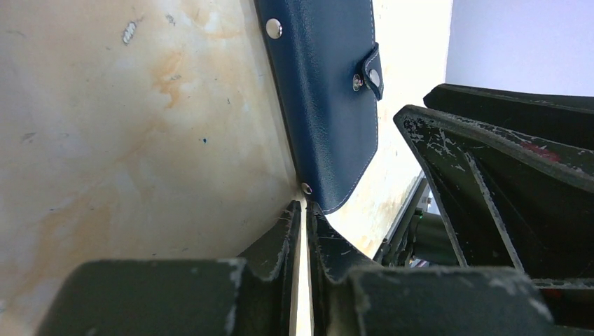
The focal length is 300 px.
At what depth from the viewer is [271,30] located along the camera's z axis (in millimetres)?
110

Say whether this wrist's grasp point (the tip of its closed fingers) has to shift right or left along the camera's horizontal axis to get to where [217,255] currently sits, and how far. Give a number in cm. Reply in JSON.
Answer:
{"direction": "left", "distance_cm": 3.1}

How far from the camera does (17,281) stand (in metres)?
0.06

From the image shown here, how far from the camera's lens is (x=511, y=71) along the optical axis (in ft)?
1.74

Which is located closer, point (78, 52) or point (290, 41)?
point (78, 52)

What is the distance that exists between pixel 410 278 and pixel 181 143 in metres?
0.08

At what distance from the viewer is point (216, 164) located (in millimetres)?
105

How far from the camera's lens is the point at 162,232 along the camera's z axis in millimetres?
91

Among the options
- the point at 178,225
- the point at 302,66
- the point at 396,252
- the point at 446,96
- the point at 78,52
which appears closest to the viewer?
the point at 78,52

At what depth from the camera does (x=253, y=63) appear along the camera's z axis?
113mm

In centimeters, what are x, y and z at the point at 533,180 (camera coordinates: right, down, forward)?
(7.7, 0.4, 10.0)

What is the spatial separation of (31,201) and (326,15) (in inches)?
4.46

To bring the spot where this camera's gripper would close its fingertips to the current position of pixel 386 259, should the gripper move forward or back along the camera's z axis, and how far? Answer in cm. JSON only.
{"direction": "forward", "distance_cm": 17.6}

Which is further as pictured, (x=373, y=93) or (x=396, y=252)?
(x=396, y=252)

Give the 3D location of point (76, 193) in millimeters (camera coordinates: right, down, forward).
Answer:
(-52, 6, 70)

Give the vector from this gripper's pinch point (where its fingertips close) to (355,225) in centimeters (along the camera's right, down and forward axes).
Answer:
(4.2, 2.6, 8.9)

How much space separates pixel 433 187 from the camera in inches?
5.26

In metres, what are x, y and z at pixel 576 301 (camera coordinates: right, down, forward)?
(0.096, 0.047, 0.105)

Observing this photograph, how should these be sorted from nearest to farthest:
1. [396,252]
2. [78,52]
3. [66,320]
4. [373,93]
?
1. [66,320]
2. [78,52]
3. [373,93]
4. [396,252]

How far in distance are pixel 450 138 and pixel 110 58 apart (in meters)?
0.12

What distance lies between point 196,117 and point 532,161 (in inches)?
4.18

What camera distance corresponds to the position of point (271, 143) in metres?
0.13

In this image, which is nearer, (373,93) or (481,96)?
(481,96)

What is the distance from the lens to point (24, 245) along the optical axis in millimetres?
63

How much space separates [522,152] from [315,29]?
0.09 metres

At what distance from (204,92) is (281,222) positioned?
5.3 centimetres

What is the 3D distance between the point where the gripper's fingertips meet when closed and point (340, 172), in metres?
0.03
